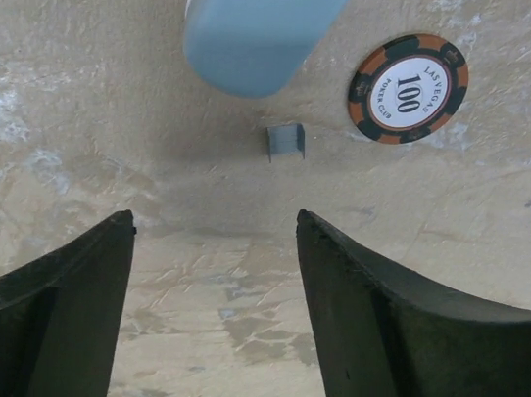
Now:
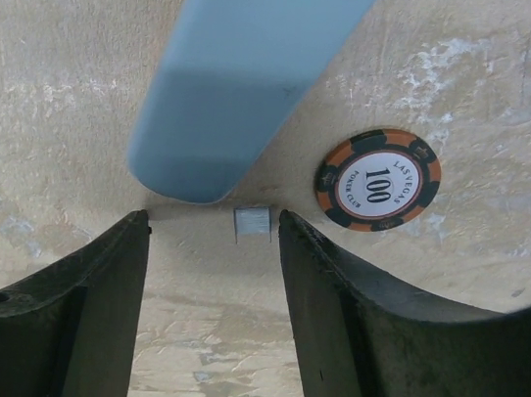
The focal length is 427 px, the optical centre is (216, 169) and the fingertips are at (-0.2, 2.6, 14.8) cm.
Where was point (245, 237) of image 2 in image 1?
[276, 158]
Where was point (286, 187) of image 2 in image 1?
[319, 101]
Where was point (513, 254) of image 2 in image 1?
[529, 162]
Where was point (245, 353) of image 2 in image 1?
[271, 285]
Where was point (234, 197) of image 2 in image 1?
[268, 113]
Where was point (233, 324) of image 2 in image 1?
[260, 254]
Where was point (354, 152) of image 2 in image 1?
[387, 58]
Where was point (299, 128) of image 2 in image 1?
[334, 36]
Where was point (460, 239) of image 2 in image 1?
[481, 148]
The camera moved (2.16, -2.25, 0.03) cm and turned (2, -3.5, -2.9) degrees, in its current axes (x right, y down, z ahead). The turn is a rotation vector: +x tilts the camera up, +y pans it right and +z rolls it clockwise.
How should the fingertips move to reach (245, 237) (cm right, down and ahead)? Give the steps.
Same point in image 1: (276, 158)
Lens distortion: small
With the camera's turn undone = (276, 158) rotated by (-2, 3.5, 2.9) degrees = (303, 177)
Shift in y = 177 - 237 = -60 px
Pixels from centre = 177 - 169 = 8 px
Depth = (focal length × move down - pixels from centre × move ahead) / shift = (427 × (-2.25) - 8 × 0.03) / (-60) = (-960.75 - 0.24) / (-60) = -960.99 / (-60) = 16.0 cm
Right of the camera = (x - centre x) × depth / focal length = (245 - 216) × 16.0 / 427 = 1.1 cm
Down from the camera = (y - centre y) × depth / focal length = (237 - 169) × 16.0 / 427 = 2.5 cm
From the fingertips = (right, down, depth) - fingertips = (1.1, 2.5, 16.0) - (-0.2, 2.6, 14.8) = (1.3, -0.1, 1.2) cm
Between the fingers? maybe
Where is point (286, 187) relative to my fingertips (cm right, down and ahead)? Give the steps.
Same point in image 1: (319, 101)
Lens distortion: small
With the camera's turn undone = (319, 101) rotated by (-2, 3.5, 2.9) degrees = (349, 121)
Shift in y = 121 - 187 = -66 px
Pixels from centre = 121 - 169 = -48 px
Depth = (focal length × move down - pixels from centre × move ahead) / shift = (427 × (-2.25) - (-48) × 0.03) / (-66) = (-960.75 - (-1.44)) / (-66) = -959.31 / (-66) = 14.5 cm
Right of the camera = (x - centre x) × depth / focal length = (286 - 216) × 14.5 / 427 = 2.4 cm
Down from the camera = (y - centre y) × depth / focal length = (187 - 169) × 14.5 / 427 = 0.6 cm
From the fingertips = (right, down, depth) - fingertips = (2.4, 0.6, 14.5) - (-0.2, 2.6, 14.8) = (2.6, -2.0, -0.3) cm
Between the fingers? maybe
